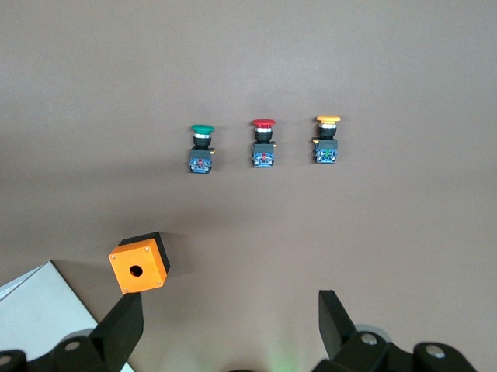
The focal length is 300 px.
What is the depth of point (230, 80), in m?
0.488
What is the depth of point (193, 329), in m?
0.610
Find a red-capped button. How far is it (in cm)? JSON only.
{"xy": [261, 123], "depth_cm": 48.0}
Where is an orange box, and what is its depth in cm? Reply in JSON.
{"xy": [138, 260], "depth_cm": 49.8}
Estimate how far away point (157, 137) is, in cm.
50.8
